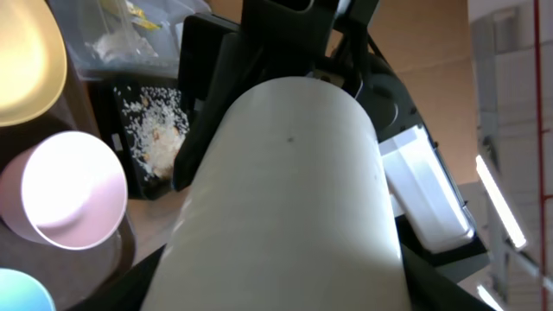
[request] Can you tell how far the point at (282, 161) is from the camera? Use centimeters. Tell me briefly.
[reply] The depth is 7.4 cm.
[request] The point at (69, 119) and the point at (340, 147): distance? Use centimeters. Tell me briefly.
[reply] 37.3 cm
[request] ok so the point at (524, 43) and the point at (69, 119), which one is further away from the camera in this shot
Tell me briefly.
[reply] The point at (524, 43) is more distant.
[request] Pick the nearer of the point at (487, 107) and the point at (340, 147). Tell me briefly.
[reply] The point at (340, 147) is nearer the lens.
[request] What distance is the point at (531, 53) from the camera at? Use centimeters. Tell me briefly.
[reply] The depth is 255.3 cm.
[request] Is the point at (162, 193) less than 120 cm out from the lens?
[reply] Yep.
[request] Based on this photo, what's the distance between the point at (487, 107) and the point at (524, 43)? Use centimeters. Tell me briefly.
[reply] approx 61.5 cm
[request] Please compute the straight-line distance between the point at (531, 53) and the point at (162, 193). Use centimeters. Tell me briefly.
[reply] 341.4 cm or so.
